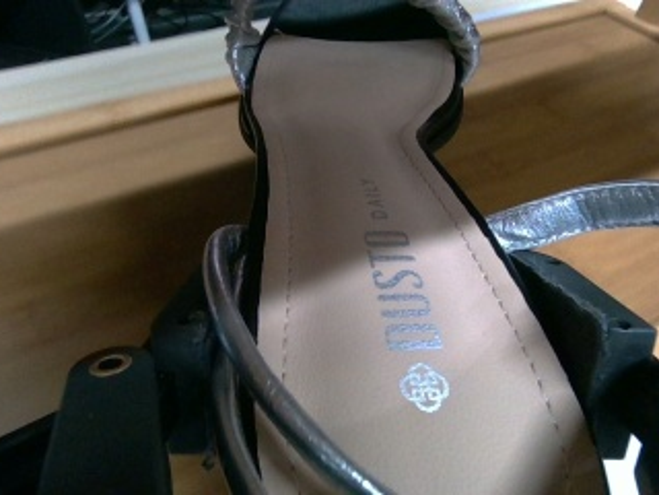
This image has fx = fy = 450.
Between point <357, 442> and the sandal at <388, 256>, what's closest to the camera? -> point <357, 442>
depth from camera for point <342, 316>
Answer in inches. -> 3.1 inches
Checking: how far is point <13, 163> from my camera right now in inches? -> 7.8 inches
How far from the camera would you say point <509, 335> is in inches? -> 3.0 inches
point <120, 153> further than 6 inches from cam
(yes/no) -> yes
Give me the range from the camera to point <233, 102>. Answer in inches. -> 8.9 inches
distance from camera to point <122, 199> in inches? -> 7.3 inches
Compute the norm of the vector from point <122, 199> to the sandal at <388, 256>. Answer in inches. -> 5.4 inches
